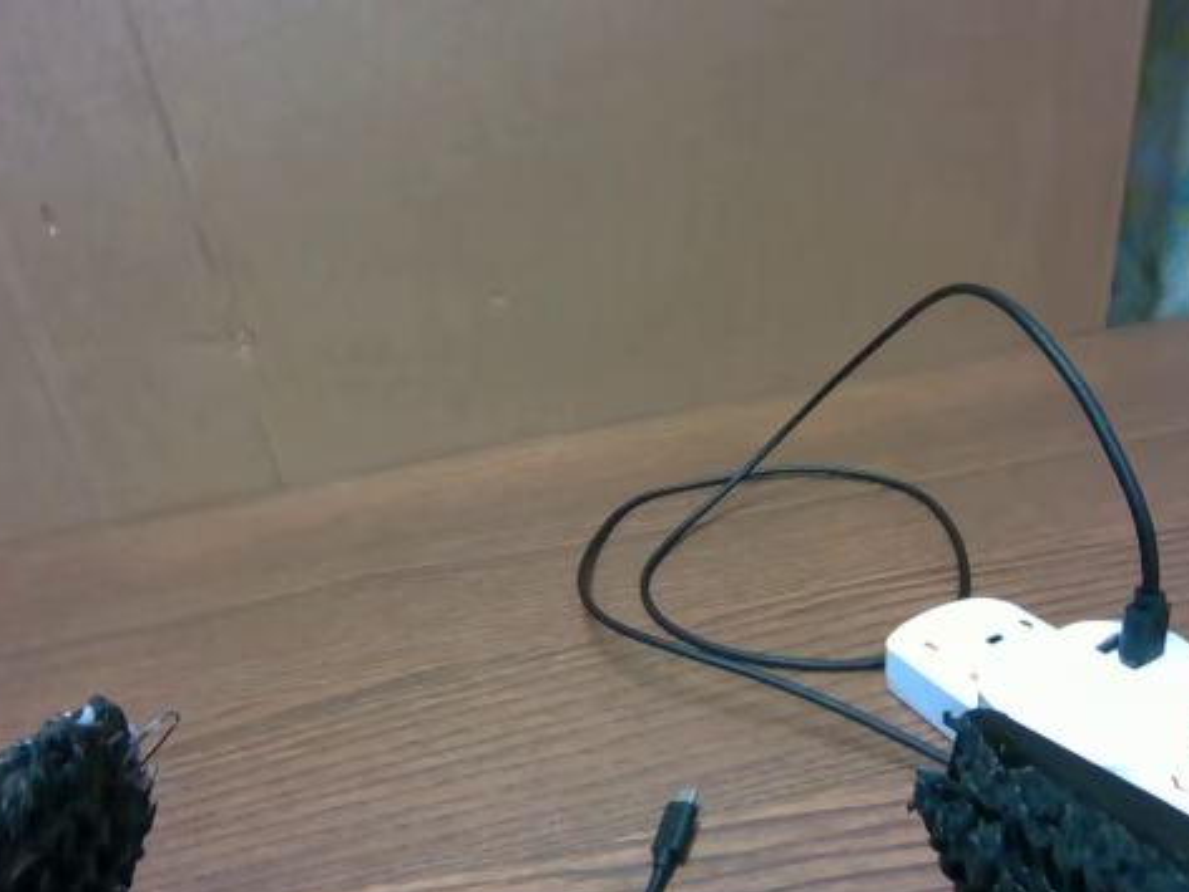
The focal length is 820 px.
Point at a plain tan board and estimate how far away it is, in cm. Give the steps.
Position in the image: (581, 212)
Endpoints: (219, 241), (1112, 241)
Span in pixels = 1112 - 219 = 893 px
True span ≈ 66.5 cm
Distance from the camera = focal length × true span / span in pixels = 820 × 66.5 / 893 = 61.1 cm
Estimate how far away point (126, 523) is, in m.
0.633
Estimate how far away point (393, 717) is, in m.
0.379
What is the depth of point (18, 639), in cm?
50.5
